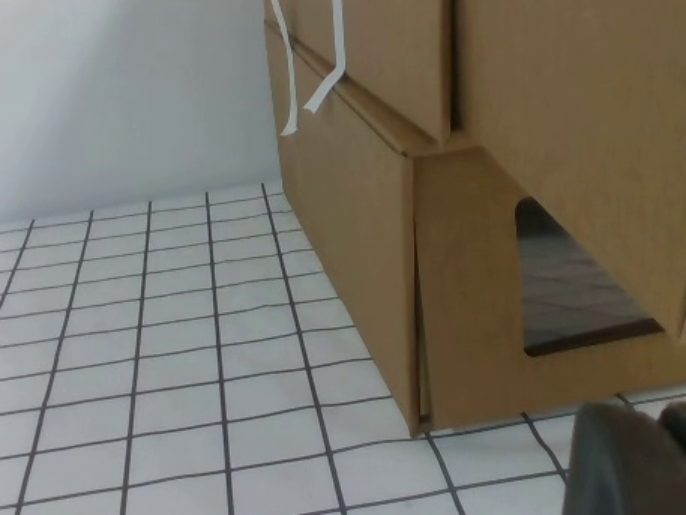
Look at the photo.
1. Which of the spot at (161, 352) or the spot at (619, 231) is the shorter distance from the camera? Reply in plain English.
The spot at (619, 231) is closer.
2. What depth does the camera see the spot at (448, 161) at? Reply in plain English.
Close to 36.8 cm.
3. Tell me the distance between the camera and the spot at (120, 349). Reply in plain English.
52.9 cm from the camera.
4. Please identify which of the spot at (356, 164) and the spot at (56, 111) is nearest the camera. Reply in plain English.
The spot at (356, 164), by the look of it.
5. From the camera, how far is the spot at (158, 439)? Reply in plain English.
Estimated at 44.3 cm.
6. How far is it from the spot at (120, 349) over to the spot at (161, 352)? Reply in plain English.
My estimate is 2.6 cm.
